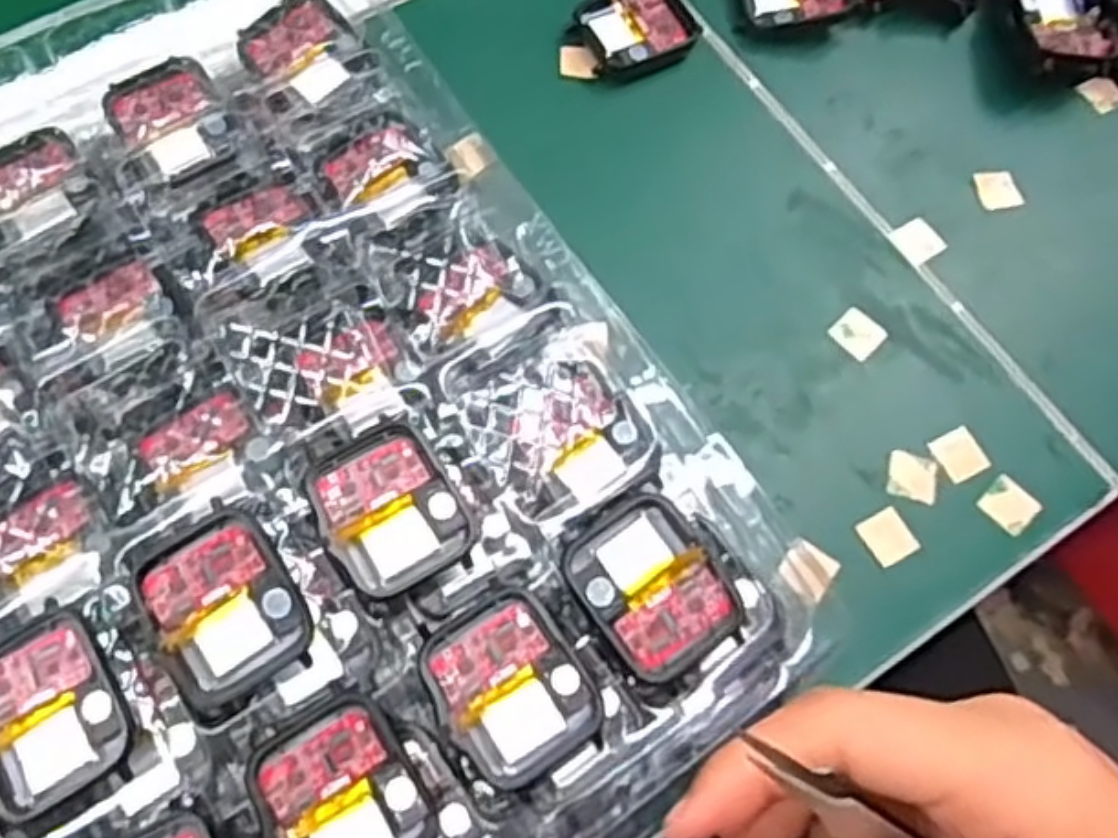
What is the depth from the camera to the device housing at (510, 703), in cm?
27.2
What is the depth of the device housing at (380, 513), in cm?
29.3
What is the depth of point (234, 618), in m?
0.271
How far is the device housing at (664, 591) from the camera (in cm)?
28.4
